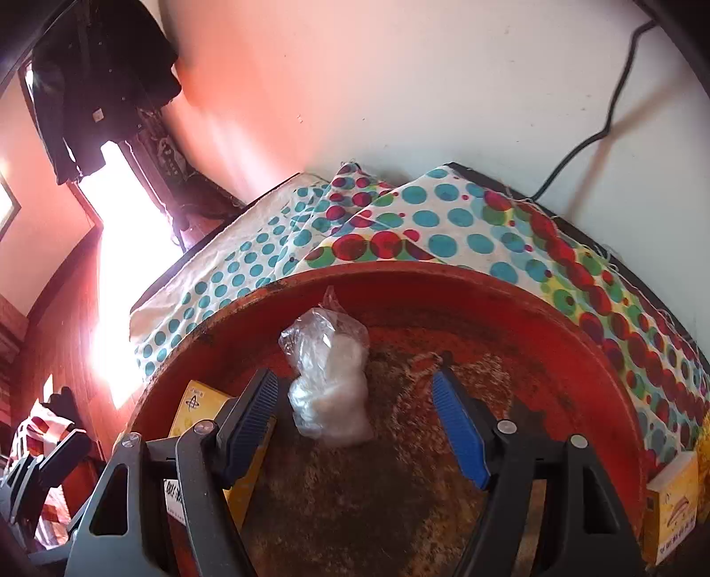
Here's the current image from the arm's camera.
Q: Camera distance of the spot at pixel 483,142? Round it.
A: 10 inches.
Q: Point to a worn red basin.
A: 510,302
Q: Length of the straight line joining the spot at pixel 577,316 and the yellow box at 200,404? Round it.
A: 11 inches.
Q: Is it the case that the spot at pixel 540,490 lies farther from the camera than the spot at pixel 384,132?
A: Nope.
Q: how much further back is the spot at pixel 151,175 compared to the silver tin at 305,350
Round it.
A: Not in view.
